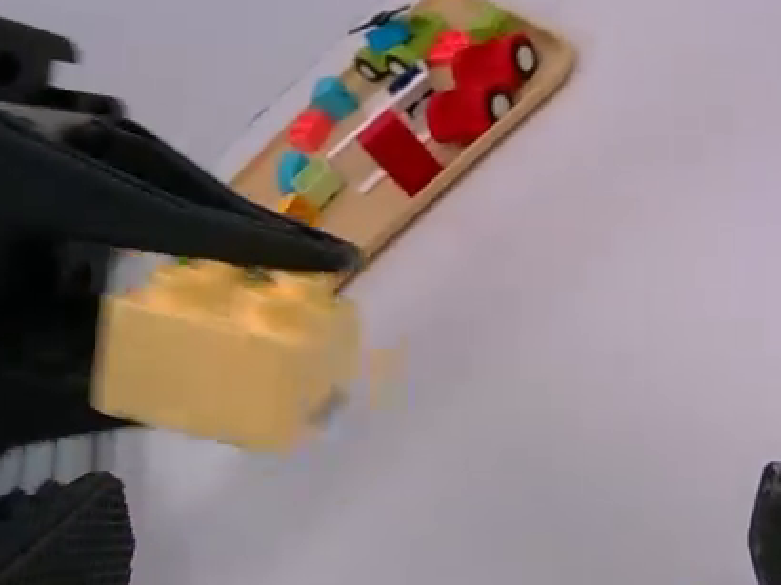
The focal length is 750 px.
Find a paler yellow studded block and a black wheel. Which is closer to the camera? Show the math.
Paler yellow studded block: pixel (216, 351), depth ≈ 11.7 cm
Black wheel: pixel (526, 60), depth ≈ 53.0 cm
Comparison: 11.7 < 53.0
Closer to the camera: paler yellow studded block
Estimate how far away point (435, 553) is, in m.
0.343
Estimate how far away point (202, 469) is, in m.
0.491
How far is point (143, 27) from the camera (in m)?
0.746
